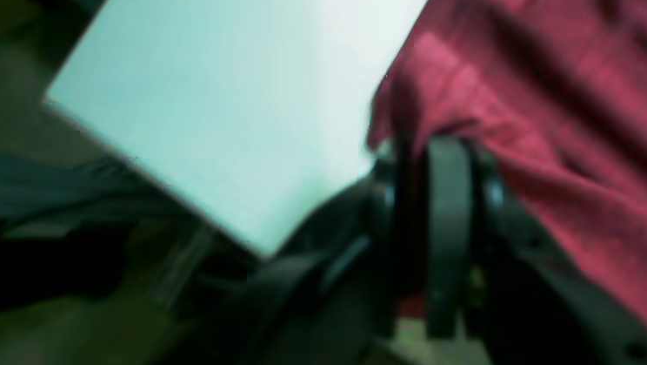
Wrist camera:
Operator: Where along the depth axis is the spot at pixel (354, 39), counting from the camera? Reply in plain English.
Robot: The spot at pixel (354, 39) is at a depth of 0.226 metres.
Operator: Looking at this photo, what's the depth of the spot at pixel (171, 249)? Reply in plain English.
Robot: Measured from the camera, the spot at pixel (171, 249) is 1.119 metres away.
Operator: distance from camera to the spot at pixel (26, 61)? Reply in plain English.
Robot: The camera's distance to the spot at pixel (26, 61) comes out to 1.305 metres.
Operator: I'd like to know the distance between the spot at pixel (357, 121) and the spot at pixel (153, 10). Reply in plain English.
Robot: Taking depth into account, the spot at pixel (357, 121) and the spot at pixel (153, 10) are 0.119 metres apart.
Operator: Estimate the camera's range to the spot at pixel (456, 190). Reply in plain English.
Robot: The depth of the spot at pixel (456, 190) is 0.095 metres.
